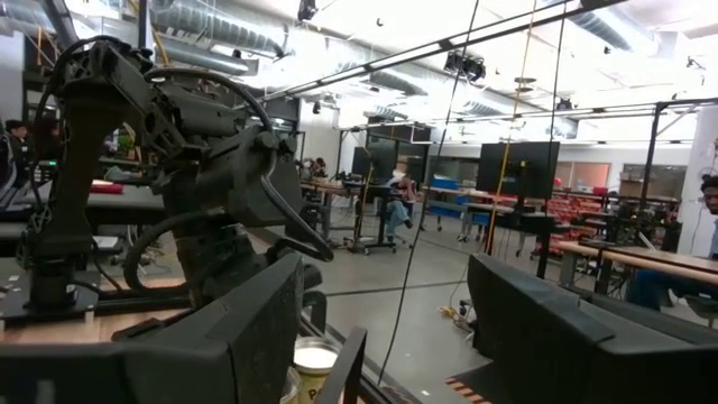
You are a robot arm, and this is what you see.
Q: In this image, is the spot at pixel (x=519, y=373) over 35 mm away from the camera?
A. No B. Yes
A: B
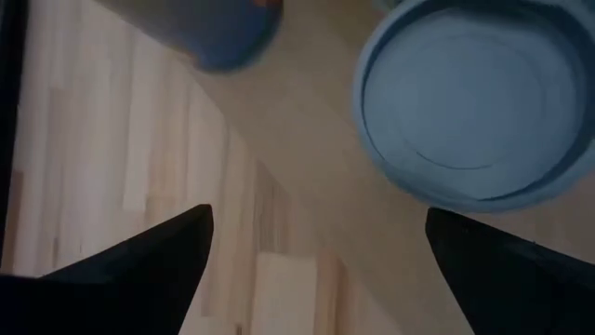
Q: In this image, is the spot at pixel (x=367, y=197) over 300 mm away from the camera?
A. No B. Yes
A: A
